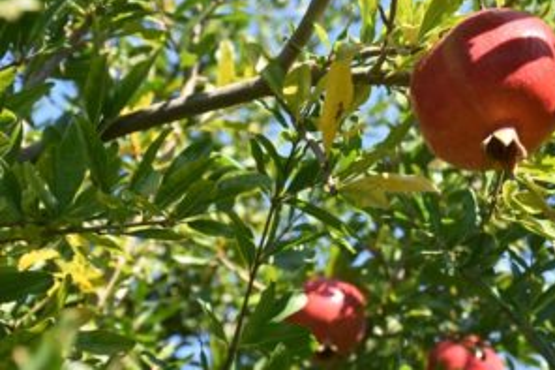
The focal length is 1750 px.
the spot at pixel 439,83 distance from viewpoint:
90.7 cm
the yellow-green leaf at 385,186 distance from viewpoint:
98.7 cm
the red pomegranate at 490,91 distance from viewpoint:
89.5 cm
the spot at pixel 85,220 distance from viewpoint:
96.6 cm
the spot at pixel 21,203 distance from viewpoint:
95.7 cm
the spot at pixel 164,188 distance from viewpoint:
99.5 cm
